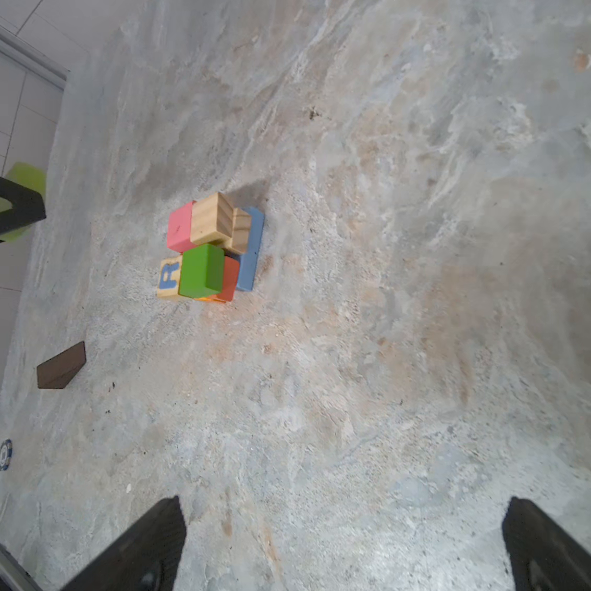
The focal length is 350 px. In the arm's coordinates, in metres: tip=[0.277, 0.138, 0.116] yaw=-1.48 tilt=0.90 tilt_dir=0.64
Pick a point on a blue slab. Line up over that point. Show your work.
Blue slab: pixel (249, 261)
Where the gripper would land: (450, 472)
Offset right in the picture: about -0.142 m
Offset up in the picture: about 0.137 m
Picture right, in the arm's axes = (cos(yaw), sin(yaw)) = (cos(-1.48), sin(-1.48)) = (0.091, -0.996)
Picture up, in the arm's axes = (-sin(yaw), cos(yaw)) = (0.996, 0.091)
Move = offset right * picture right + offset up * picture up = -0.142 * (0.091, -0.996) + 0.137 * (0.996, 0.091) = (0.124, 0.154) m
Goal = tip + move = (0.277, 0.138) + (0.124, 0.154) = (0.401, 0.292) m
Distance to move = sqrt(0.124^2 + 0.154^2) = 0.198 m
Lined up already (within 0.02 m)? 0.198 >= 0.02, so no
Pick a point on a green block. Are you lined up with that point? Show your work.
Green block: pixel (200, 280)
Where the gripper would land: (450, 472)
Offset right in the picture: about -0.149 m
Offset up in the picture: about 0.113 m
Picture right, in the arm's axes = (cos(yaw), sin(yaw)) = (cos(-1.48), sin(-1.48)) = (0.091, -0.996)
Picture up, in the arm's axes = (-sin(yaw), cos(yaw)) = (0.996, 0.091)
Move = offset right * picture right + offset up * picture up = -0.149 * (0.091, -0.996) + 0.113 * (0.996, 0.091) = (0.099, 0.159) m
Goal = tip + move = (0.277, 0.138) + (0.099, 0.159) = (0.376, 0.297) m
Distance to move = sqrt(0.099^2 + 0.159^2) = 0.187 m
Lined up (within 0.02 m)? 0.187 >= 0.02, so no
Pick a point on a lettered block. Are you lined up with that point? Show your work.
Lettered block: pixel (180, 222)
Where the gripper would land: (450, 472)
Offset right in the picture: about -0.181 m
Offset up in the picture: about 0.164 m
Picture right, in the arm's axes = (cos(yaw), sin(yaw)) = (cos(-1.48), sin(-1.48)) = (0.091, -0.996)
Picture up, in the arm's axes = (-sin(yaw), cos(yaw)) = (0.996, 0.091)
Move = offset right * picture right + offset up * picture up = -0.181 * (0.091, -0.996) + 0.164 * (0.996, 0.091) = (0.147, 0.195) m
Goal = tip + move = (0.277, 0.138) + (0.147, 0.195) = (0.424, 0.333) m
Distance to move = sqrt(0.147^2 + 0.195^2) = 0.244 m
Lined up (within 0.02 m)? 0.244 >= 0.02, so no
